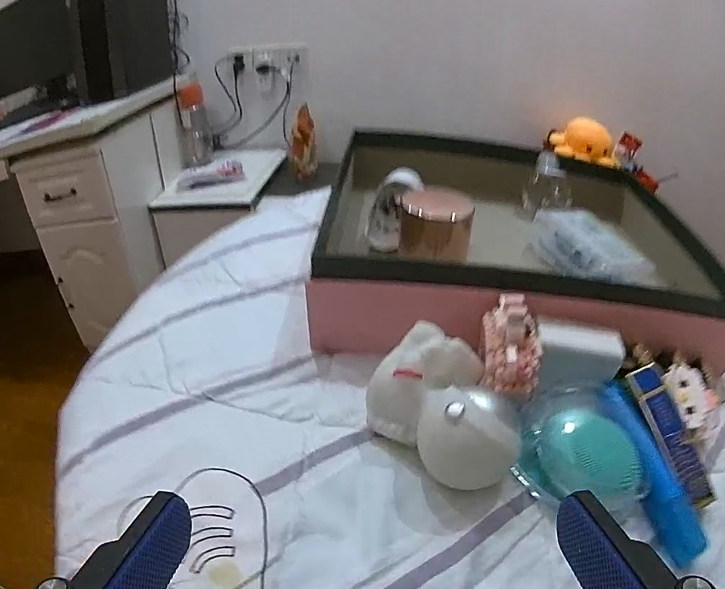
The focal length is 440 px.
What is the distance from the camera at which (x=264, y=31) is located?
3.788 ft

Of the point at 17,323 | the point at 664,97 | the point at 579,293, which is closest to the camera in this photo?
the point at 579,293

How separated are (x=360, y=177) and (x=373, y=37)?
988 millimetres

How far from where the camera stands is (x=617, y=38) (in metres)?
1.039

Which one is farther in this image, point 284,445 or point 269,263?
point 269,263

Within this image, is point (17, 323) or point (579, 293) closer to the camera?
point (579, 293)

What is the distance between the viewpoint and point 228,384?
0.215 m

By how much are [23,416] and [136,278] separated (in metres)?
0.582

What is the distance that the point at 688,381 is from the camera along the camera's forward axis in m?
0.193

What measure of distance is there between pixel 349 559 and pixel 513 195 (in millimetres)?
367

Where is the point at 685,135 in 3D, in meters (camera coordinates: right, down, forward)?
(1.090, -0.603, 1.164)

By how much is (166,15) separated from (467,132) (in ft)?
3.245

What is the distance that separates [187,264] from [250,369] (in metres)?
0.129

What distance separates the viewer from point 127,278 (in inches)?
41.62

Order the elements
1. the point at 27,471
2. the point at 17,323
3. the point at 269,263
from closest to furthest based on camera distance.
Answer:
the point at 269,263, the point at 27,471, the point at 17,323

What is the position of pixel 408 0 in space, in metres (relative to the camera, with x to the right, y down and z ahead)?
(0.124, -0.863, 1.077)

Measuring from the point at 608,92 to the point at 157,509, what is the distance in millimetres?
1515

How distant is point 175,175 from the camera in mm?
1221

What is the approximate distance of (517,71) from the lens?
116.6 centimetres

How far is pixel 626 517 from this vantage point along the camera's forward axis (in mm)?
156

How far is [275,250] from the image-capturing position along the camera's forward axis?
32.3cm

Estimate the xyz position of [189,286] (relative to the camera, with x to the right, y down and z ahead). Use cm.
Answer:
(-11.6, -0.8, 28.4)

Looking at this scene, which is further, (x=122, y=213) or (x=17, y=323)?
(x=17, y=323)
